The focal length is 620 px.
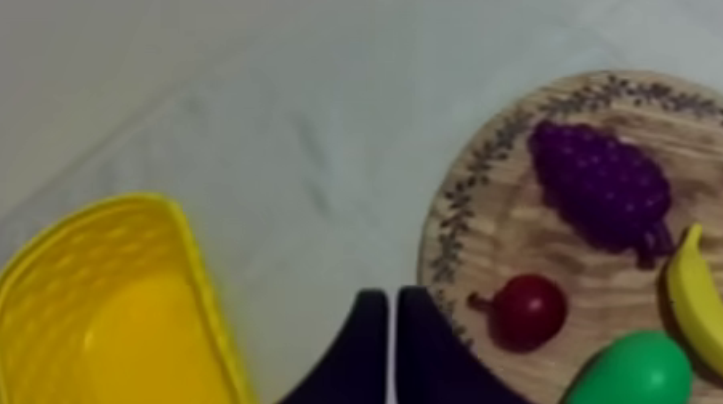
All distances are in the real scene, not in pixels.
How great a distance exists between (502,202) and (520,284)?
8.4 cm

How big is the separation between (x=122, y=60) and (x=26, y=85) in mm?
94

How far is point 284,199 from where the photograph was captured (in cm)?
51.7

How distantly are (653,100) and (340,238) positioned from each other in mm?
281

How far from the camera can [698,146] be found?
0.45 metres

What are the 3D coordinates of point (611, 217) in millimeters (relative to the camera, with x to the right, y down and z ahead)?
(173, 11, 406)

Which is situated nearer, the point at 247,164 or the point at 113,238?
the point at 113,238

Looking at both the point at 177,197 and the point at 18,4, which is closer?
the point at 18,4

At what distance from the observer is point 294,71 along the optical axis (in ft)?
1.86

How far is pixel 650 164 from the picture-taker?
0.41 metres

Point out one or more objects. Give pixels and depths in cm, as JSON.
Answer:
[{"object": "grapes", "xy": [600, 183], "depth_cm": 41.2}, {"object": "basket", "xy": [111, 358], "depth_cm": 48.6}]

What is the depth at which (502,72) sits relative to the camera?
1.706 feet

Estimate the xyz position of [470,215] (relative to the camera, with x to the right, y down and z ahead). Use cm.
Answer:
(8.3, 1.1, 46.8)

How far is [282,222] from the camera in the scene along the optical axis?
50.8cm

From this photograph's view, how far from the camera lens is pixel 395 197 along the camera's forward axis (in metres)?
0.50

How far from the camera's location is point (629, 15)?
20.32 inches

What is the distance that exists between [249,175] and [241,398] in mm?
237
